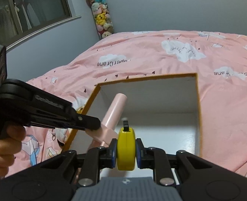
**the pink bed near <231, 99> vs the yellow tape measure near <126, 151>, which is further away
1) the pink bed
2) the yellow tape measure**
1)

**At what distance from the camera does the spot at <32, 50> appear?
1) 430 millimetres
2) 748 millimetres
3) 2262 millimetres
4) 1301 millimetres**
4)

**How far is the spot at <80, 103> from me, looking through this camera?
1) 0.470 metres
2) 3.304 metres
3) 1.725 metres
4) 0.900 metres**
1)

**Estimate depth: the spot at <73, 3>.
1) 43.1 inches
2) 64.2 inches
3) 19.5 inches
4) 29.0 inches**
2)

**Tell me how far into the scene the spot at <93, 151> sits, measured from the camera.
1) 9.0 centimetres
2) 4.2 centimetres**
1)

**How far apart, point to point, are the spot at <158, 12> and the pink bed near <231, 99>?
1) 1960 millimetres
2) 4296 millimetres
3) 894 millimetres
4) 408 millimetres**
1)

